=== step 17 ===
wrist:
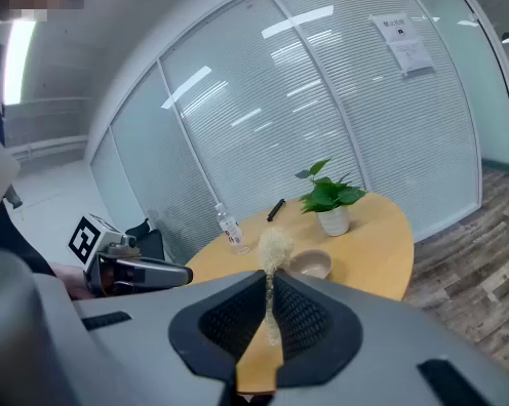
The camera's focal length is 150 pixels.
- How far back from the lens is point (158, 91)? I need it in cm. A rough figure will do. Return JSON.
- {"estimate_cm": 118}
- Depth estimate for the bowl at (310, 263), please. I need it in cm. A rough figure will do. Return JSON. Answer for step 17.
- {"estimate_cm": 36}
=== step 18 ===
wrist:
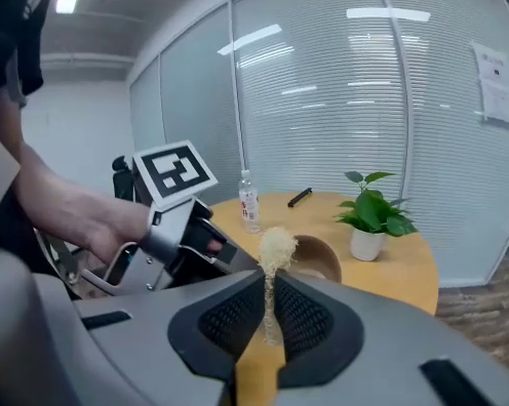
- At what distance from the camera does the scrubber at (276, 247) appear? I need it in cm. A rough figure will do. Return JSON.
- {"estimate_cm": 11}
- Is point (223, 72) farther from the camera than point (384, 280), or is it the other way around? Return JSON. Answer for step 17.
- {"estimate": "point (223, 72)"}
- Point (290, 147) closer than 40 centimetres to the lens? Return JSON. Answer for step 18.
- {"estimate": false}
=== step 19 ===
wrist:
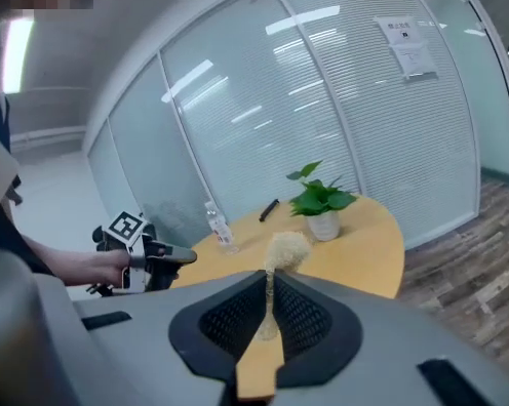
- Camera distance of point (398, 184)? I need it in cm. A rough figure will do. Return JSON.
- {"estimate_cm": 78}
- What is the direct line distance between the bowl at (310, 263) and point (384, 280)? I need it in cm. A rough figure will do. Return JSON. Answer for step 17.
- {"estimate_cm": 18}
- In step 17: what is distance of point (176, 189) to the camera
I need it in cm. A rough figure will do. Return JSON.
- {"estimate_cm": 144}
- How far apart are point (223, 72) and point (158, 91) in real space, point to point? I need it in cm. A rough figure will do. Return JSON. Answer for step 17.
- {"estimate_cm": 72}
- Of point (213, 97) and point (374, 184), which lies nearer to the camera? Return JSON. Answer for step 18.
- {"estimate": "point (374, 184)"}
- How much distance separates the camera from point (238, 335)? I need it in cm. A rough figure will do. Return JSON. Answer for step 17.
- {"estimate_cm": 7}
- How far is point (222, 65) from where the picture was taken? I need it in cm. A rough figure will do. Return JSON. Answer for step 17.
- {"estimate_cm": 93}
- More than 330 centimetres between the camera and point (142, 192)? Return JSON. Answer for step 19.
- {"estimate": false}
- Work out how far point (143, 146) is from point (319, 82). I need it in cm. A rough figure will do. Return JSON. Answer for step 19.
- {"estimate_cm": 168}
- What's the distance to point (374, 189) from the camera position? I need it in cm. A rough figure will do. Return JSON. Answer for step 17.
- {"estimate_cm": 87}
